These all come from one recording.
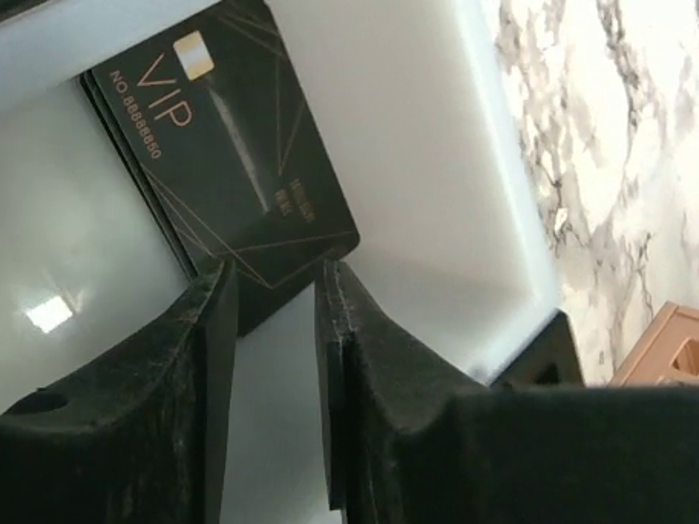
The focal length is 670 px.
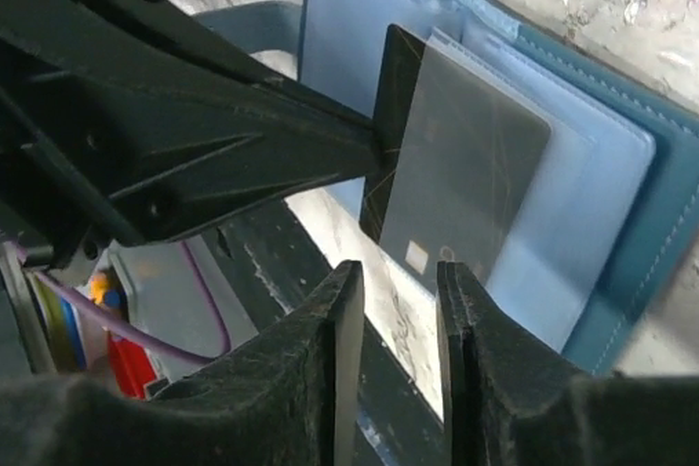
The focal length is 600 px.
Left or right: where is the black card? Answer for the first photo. left
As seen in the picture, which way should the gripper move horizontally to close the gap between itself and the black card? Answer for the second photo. right
